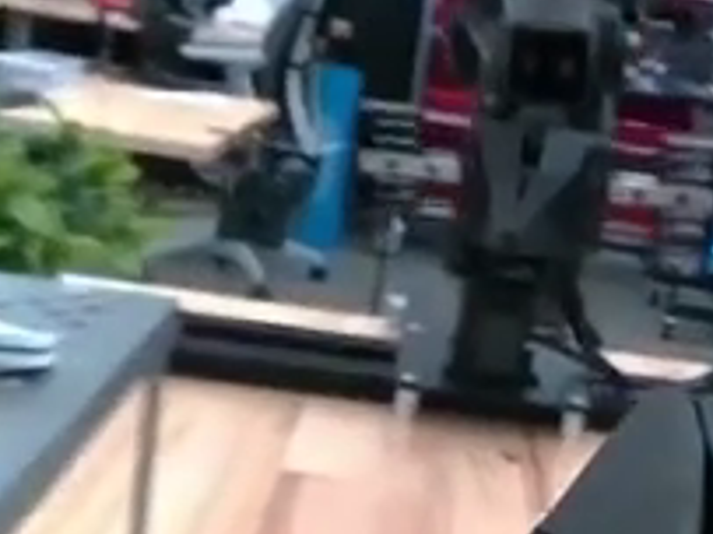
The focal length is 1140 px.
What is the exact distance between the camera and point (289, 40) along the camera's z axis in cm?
362.1

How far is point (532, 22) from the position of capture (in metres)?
0.55

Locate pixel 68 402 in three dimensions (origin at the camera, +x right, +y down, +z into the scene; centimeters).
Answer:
(-6.7, 3.2, 29.3)

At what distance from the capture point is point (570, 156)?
0.52 meters

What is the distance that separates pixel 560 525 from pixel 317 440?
2.012ft

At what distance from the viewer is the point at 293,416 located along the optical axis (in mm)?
715

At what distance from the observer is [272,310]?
854 mm

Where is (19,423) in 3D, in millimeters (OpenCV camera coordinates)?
(-75, 36, 280)

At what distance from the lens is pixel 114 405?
31.5 cm

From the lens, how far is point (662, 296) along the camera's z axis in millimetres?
4145

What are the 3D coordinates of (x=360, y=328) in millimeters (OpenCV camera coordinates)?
(6, 44, 836)

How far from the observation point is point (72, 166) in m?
0.70

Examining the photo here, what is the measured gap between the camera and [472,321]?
0.74 meters

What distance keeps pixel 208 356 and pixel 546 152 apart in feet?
1.01
